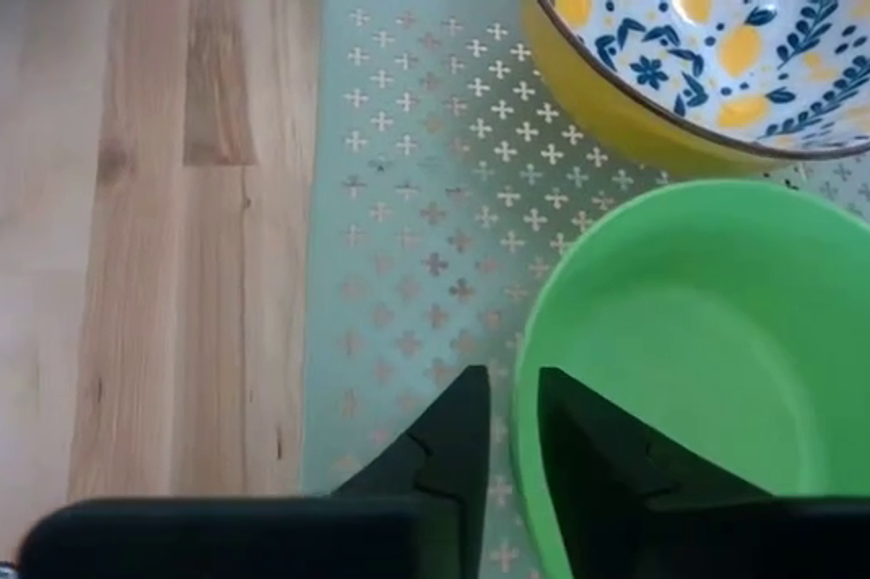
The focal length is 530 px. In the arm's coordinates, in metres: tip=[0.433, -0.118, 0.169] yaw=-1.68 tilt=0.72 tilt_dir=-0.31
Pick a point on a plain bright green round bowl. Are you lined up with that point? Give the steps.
Plain bright green round bowl: at (721, 374)
Spot straight below the gripper: (422, 446)
Offset right in the picture ≈ 0.065 m
Offset up in the picture ≈ 0.010 m
Picture right, in the arm's axes = (cos(yaw), sin(yaw)) = (cos(-1.68), sin(-1.68)) = (-0.109, -0.994)
Picture up, in the arm's axes = (-sin(yaw), cos(yaw)) = (0.994, -0.109)
Move = offset right · picture right + offset up · picture up = 0.065 · (-0.109, -0.994) + 0.010 · (0.994, -0.109) = (0.003, -0.066) m
New position = tip + move = (0.433, -0.118) + (0.003, -0.066) = (0.436, -0.184) m
Distance to move = √(0.003² + (-0.066)²) = 0.066 m
Lined up (within 0.02 m)? 0.066 ≥ 0.02, so no
